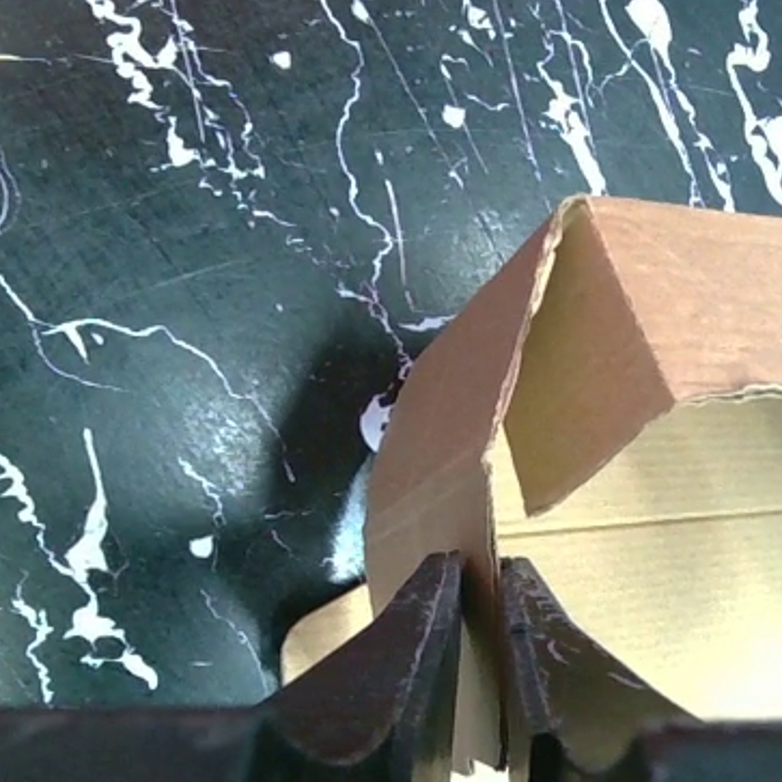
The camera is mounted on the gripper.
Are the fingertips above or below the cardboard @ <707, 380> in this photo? The fingertips appear below the cardboard @ <707, 380> in the photo.
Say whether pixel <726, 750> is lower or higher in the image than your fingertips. Pixel <726, 750> is lower in the image.
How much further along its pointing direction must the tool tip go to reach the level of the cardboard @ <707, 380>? The cardboard @ <707, 380>: 0.8 in.
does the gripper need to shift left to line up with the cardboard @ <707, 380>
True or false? False.
